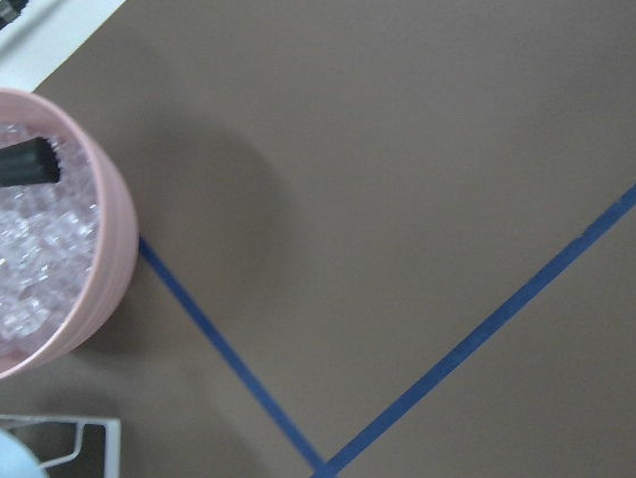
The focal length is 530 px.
- What distance is the point at (603,154) from the camera at, in millimeters? No need to be exact. Answer in a sentence.
- I'd say 347 millimeters.
- Depth reading at the point at (227,318), in millimeters? No need to be exact. Tell me briefly.
- About 392 millimeters from the camera.
- Give an estimate of the distance between the point at (519,372) and the point at (591,383). (Unit: millimeters) No need to be exact. Tell me briefly.
- Straight line: 42 millimeters.
- Does the point at (188,456) appear closer to the camera than the point at (100,171) in this picture? (yes/no)
- no
